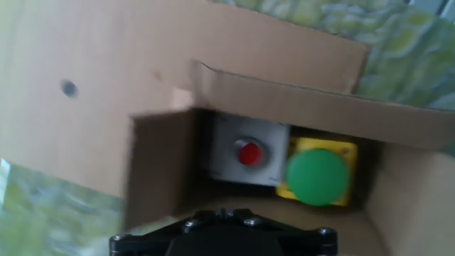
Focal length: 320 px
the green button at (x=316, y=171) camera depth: 0.309 m.
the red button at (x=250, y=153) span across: 0.022 m.
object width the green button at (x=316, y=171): 0.058 m.
